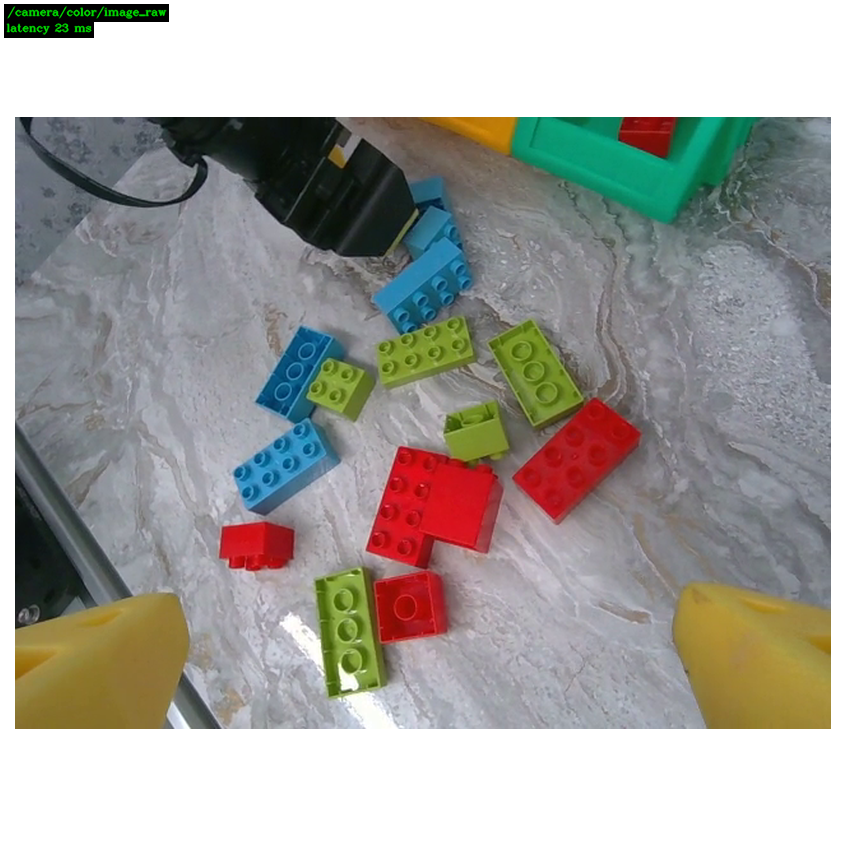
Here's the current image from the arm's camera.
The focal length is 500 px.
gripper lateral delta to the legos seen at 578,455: 80 mm right
